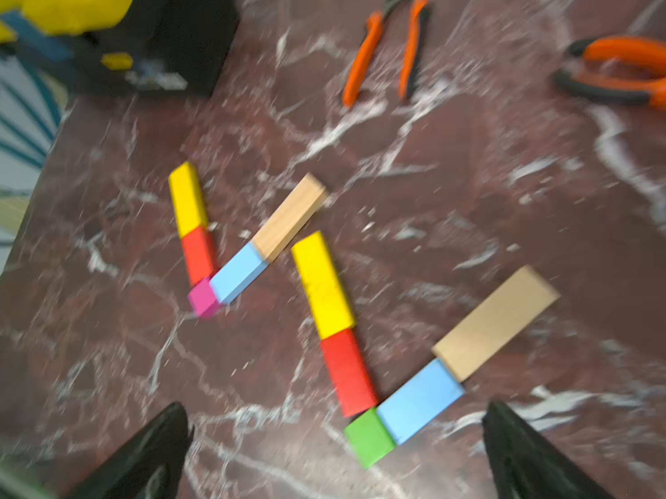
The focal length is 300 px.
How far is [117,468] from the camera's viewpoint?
0.227 feet

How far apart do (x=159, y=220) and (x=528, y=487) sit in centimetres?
43.7

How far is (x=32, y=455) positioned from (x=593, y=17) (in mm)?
751

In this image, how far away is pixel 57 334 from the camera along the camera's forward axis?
415 millimetres

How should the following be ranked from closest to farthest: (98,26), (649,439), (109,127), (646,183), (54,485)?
1. (649,439)
2. (646,183)
3. (98,26)
4. (54,485)
5. (109,127)

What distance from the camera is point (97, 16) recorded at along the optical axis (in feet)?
0.964

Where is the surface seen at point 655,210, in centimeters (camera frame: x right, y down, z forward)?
(23.8, -2.7, 22.0)

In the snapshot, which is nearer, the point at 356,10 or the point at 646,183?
the point at 646,183

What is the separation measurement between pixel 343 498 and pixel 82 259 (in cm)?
44.9

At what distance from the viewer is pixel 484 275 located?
249 millimetres

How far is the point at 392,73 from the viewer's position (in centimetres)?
32.7

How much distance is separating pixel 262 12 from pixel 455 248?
416 mm

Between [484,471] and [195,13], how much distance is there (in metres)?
0.535

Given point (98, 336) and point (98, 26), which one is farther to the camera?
point (98, 336)

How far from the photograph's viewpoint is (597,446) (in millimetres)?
201

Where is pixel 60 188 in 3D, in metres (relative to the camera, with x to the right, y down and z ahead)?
(-0.452, -0.095, 0.500)

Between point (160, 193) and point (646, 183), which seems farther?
point (160, 193)

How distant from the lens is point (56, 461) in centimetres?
36.0

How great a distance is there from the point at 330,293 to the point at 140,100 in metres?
0.455

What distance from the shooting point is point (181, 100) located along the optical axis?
446mm

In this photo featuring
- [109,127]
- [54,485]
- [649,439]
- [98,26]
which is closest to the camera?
[649,439]

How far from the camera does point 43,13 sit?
31.8cm

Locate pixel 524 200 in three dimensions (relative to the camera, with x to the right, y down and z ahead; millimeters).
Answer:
(161, -39, 252)
